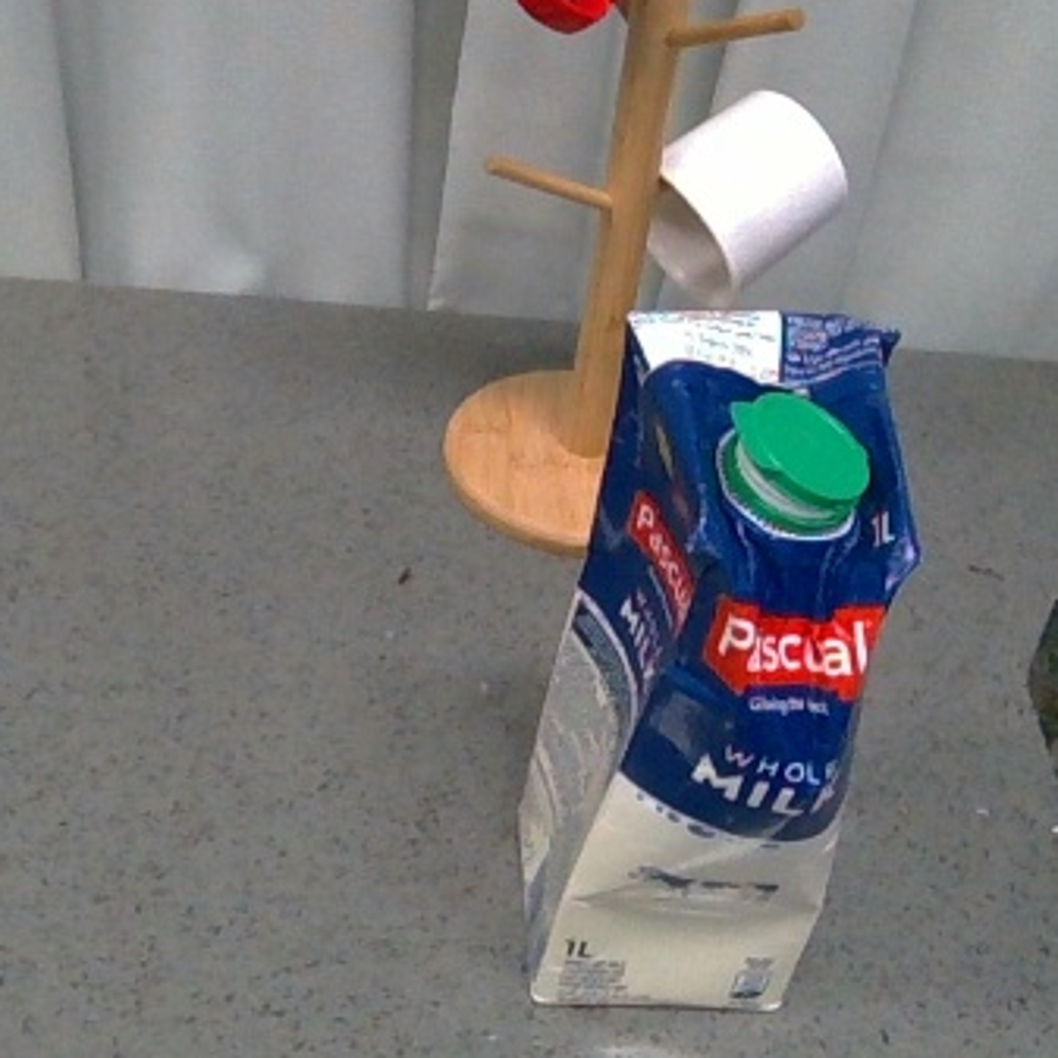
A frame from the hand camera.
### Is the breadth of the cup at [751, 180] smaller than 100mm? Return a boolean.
true

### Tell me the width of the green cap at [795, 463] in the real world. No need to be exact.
About 3cm across.

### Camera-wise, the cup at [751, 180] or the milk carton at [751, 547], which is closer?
That would be the milk carton.

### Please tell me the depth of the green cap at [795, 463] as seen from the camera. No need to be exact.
27cm or so.

